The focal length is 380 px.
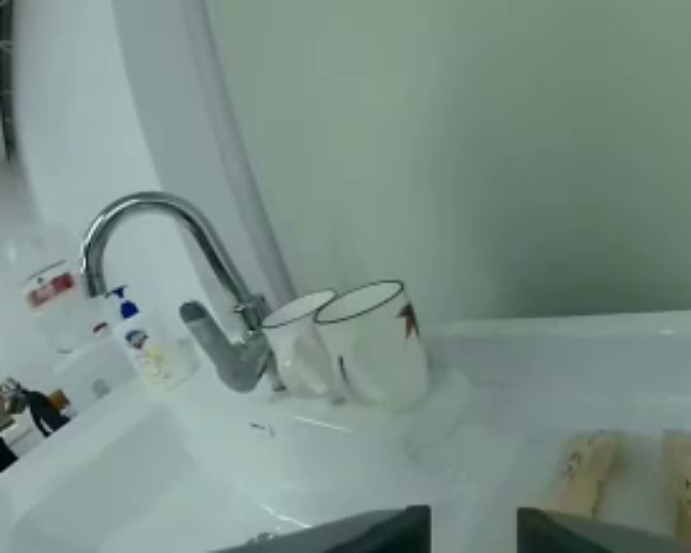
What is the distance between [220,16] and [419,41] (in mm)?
436

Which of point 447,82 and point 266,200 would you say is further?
point 266,200

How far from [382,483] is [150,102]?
682 millimetres

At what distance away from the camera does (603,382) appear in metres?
0.221

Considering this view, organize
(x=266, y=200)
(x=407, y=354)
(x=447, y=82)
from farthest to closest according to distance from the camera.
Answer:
(x=266, y=200) → (x=447, y=82) → (x=407, y=354)

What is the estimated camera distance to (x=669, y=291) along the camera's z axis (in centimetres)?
28.8

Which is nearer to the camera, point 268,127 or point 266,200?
point 268,127

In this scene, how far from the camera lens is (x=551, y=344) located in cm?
25.5

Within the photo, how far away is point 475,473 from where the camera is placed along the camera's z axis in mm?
233

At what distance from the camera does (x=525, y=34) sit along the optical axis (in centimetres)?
31.8

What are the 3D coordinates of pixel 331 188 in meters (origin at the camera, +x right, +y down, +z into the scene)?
(-0.023, -0.132, 0.591)

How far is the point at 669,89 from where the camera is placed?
0.238m

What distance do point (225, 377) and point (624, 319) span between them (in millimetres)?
372

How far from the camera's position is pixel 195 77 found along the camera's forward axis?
2.259 ft

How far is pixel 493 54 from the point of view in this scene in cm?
34.9

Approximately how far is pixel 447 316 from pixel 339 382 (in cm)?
23.9

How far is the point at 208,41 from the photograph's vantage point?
688mm

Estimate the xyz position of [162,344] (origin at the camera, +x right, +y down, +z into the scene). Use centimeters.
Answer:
(-33.5, 11.5, 70.7)

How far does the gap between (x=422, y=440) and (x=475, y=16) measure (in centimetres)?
41.2

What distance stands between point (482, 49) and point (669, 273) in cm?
30.3

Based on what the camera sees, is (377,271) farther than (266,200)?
No

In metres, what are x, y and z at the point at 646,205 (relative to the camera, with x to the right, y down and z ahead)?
(0.275, -0.076, 0.284)

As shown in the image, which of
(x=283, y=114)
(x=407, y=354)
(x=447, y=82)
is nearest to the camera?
(x=407, y=354)
